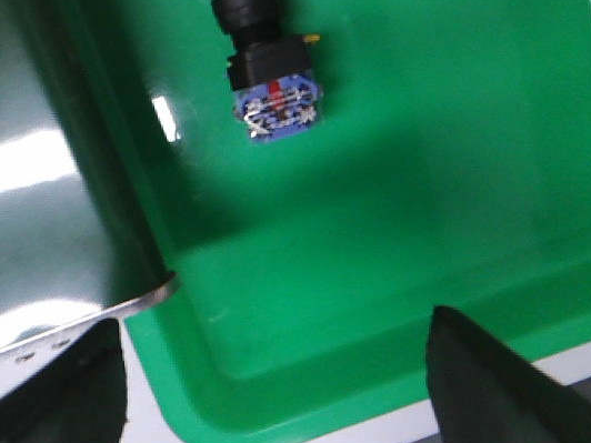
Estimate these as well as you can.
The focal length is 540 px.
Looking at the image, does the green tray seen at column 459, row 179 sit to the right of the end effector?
yes
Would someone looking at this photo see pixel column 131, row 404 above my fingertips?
no
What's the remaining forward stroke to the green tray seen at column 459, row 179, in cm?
14.2
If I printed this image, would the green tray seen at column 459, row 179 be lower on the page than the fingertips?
no
